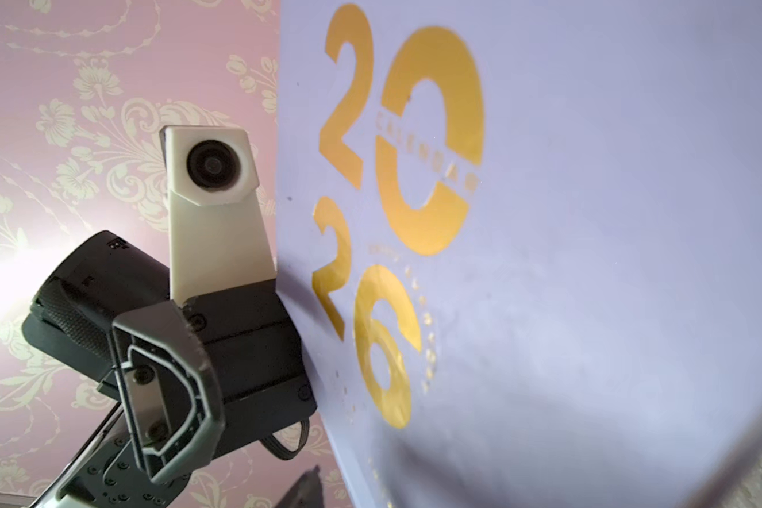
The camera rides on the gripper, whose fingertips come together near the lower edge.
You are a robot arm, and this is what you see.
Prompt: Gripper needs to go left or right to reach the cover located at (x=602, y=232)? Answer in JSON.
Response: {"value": "right"}

